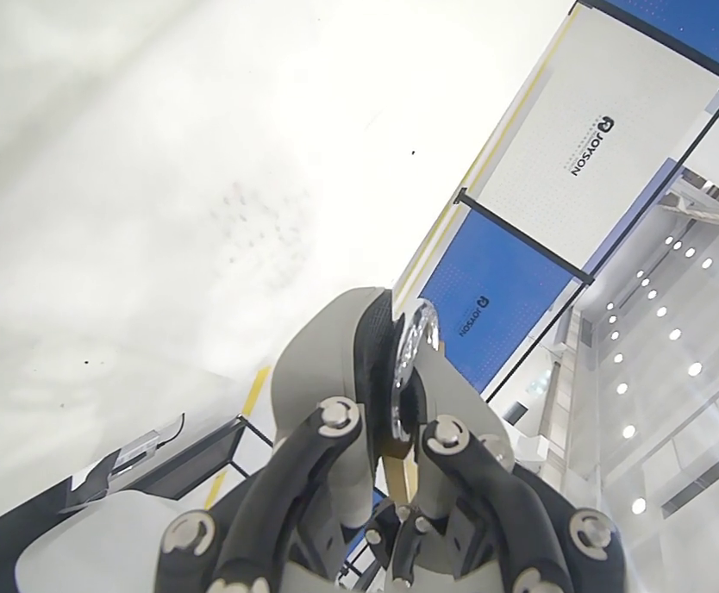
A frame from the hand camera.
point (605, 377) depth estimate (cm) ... 960
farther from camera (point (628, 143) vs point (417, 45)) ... point (628, 143)
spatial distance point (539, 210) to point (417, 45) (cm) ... 301
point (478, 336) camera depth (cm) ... 349
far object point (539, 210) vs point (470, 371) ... point (470, 371)
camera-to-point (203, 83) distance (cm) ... 20
